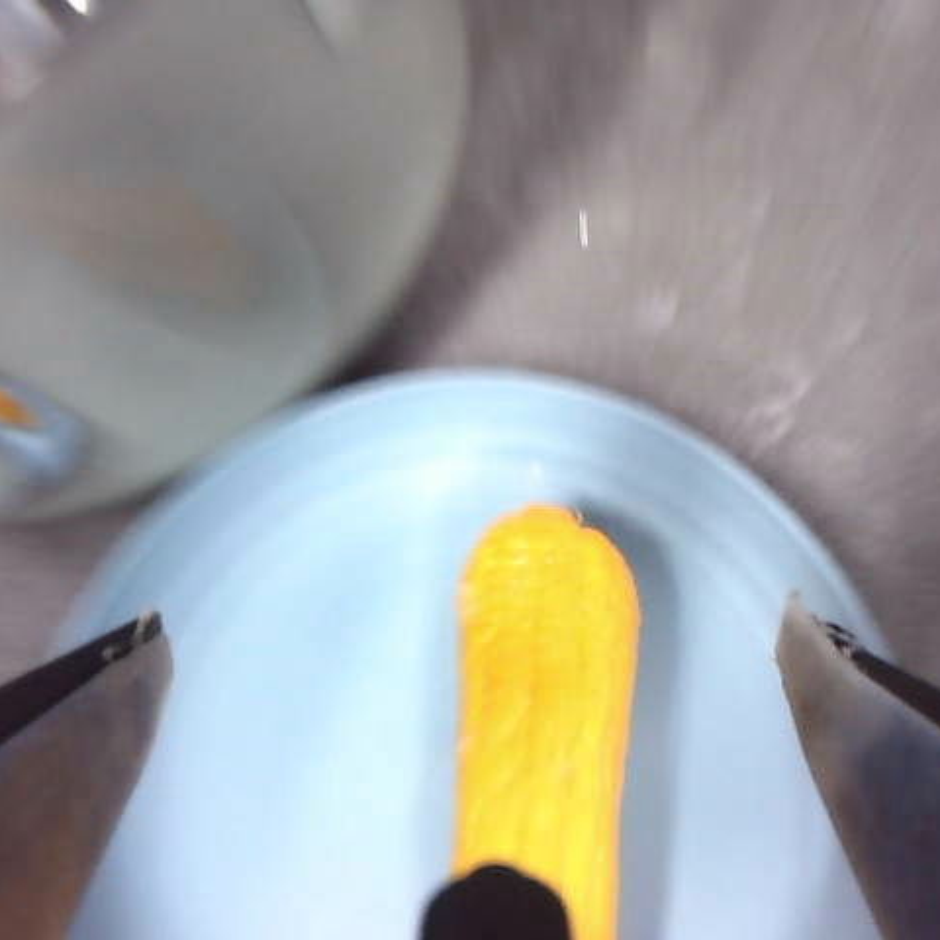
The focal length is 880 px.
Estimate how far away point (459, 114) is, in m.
0.242
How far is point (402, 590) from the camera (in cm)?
23.6
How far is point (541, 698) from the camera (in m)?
0.186
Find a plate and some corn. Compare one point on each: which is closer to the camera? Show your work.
Plate: at (290, 649), depth ≈ 23.5 cm
Corn: at (545, 684), depth ≈ 18.6 cm
Depths: 18.6 < 23.5
Closer: corn
